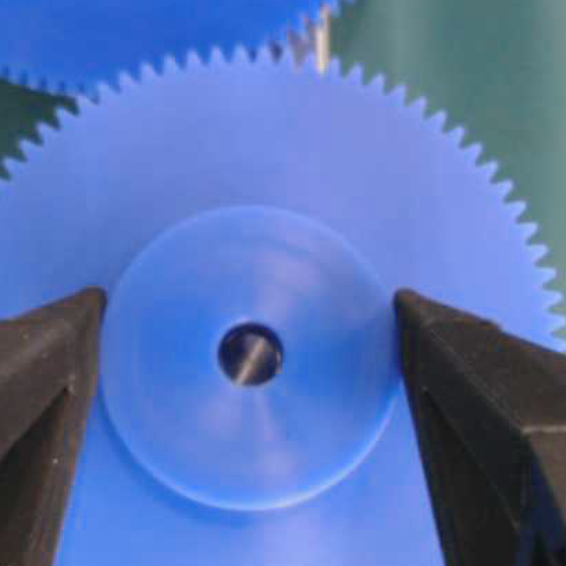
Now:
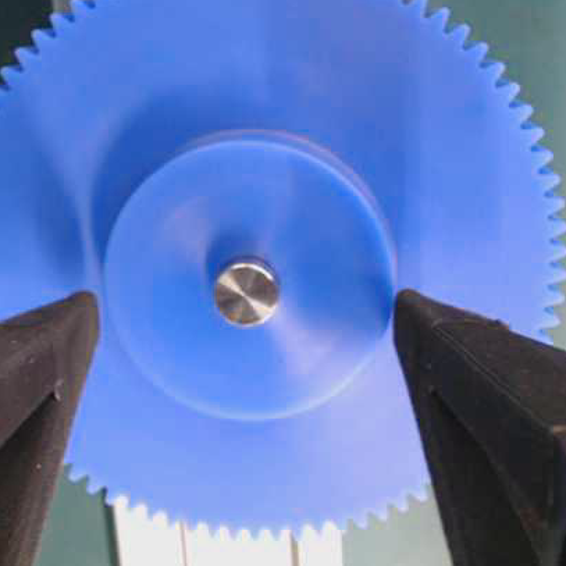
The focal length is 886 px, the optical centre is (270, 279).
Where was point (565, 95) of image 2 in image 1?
[554, 198]
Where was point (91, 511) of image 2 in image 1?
out of view
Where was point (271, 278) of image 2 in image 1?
moved
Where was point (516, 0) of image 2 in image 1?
[508, 111]
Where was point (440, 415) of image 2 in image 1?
on the gripper
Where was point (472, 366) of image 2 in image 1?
on the gripper
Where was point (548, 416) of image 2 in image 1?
on the gripper
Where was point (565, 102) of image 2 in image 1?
[554, 205]
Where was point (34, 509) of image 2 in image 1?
on the gripper
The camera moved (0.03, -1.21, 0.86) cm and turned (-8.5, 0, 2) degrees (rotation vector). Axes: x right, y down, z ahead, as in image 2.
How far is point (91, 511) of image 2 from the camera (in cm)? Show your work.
Match in image 1: out of view, so can't triangulate
Depth ≈ 24.6 cm
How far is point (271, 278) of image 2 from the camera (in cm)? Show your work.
Match in image 1: it moved, so can't triangulate
Depth ≈ 15.6 cm
